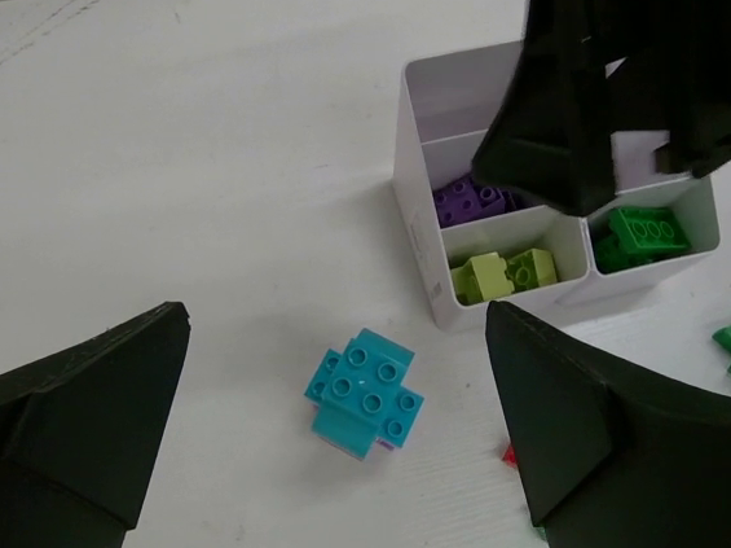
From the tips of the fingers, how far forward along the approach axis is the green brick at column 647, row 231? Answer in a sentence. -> Ignoring sideways offset, the green brick at column 647, row 231 is ahead of the fingertips along the approach axis by 15.0 centimeters.
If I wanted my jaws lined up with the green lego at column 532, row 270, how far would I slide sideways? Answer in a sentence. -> The sideways correction needed to align the end effector with the green lego at column 532, row 270 is 13.3 centimeters right.
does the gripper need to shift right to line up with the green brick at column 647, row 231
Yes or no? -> Yes
